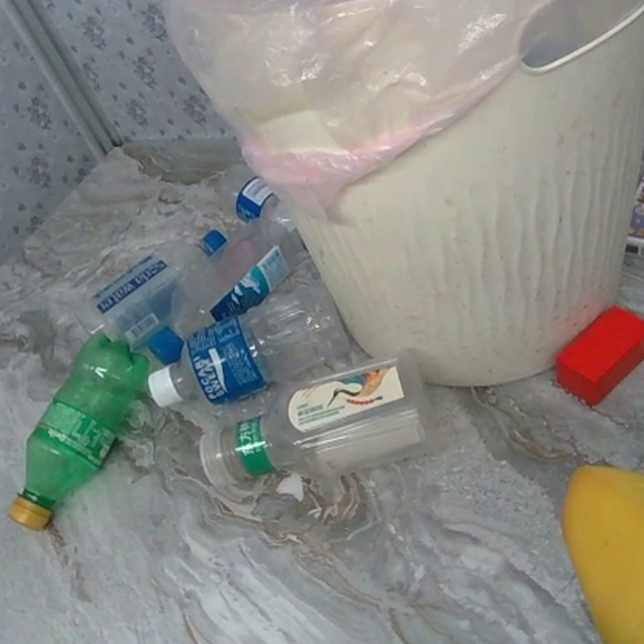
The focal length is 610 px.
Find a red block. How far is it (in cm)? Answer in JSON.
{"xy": [604, 352], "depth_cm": 38.7}
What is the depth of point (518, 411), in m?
0.411
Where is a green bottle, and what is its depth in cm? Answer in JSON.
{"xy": [82, 420], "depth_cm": 47.5}
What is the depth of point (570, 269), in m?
0.356
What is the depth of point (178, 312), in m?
0.537
